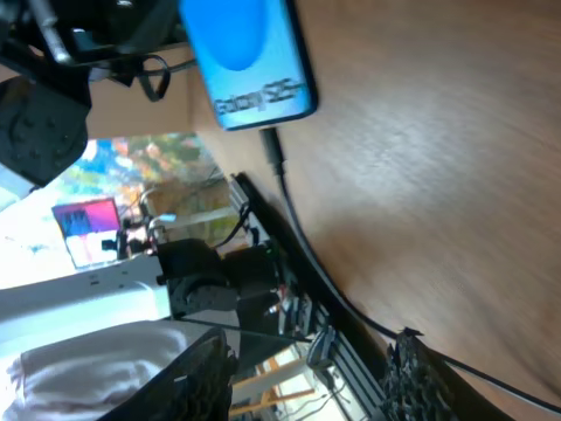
Query: So is the phone at column 242, row 30 left of the fingers, or right of them?
Result: Left
Query: Ignoring left-right and up-down, how far ahead of the fingers along the tool axis is the phone at column 242, row 30? Answer in cm.
Result: ~11.1 centimeters
